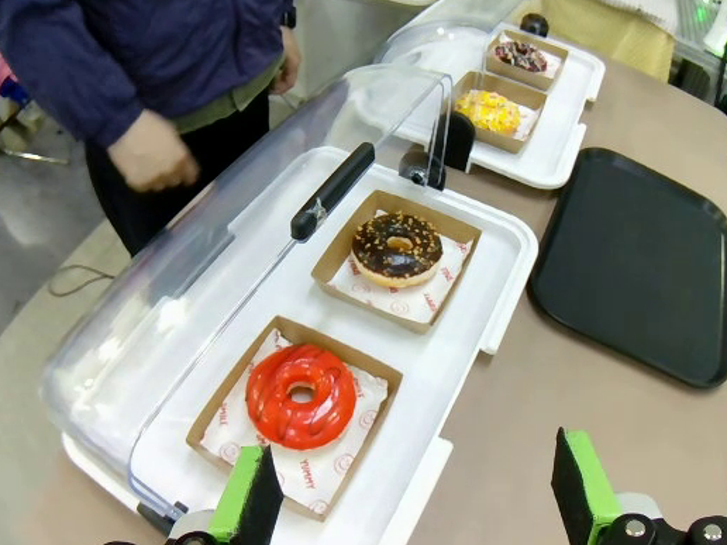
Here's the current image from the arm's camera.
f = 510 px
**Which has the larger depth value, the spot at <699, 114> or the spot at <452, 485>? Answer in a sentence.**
Of the spot at <699, 114> and the spot at <452, 485>, the more remote from the camera is the spot at <699, 114>.

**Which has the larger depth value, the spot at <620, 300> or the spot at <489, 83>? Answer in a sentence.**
Of the spot at <620, 300> and the spot at <489, 83>, the more remote from the camera is the spot at <489, 83>.

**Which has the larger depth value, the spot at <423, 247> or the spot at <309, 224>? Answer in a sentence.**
Of the spot at <423, 247> and the spot at <309, 224>, the more remote from the camera is the spot at <423, 247>.

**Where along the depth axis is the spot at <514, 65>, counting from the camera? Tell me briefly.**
The spot at <514, 65> is at a depth of 30.3 inches.

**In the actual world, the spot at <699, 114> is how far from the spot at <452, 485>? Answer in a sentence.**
distance from the spot at <699, 114> to the spot at <452, 485> is roughly 35.4 inches

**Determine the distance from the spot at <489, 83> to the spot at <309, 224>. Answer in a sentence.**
The spot at <489, 83> and the spot at <309, 224> sit about 22.7 inches from each other.

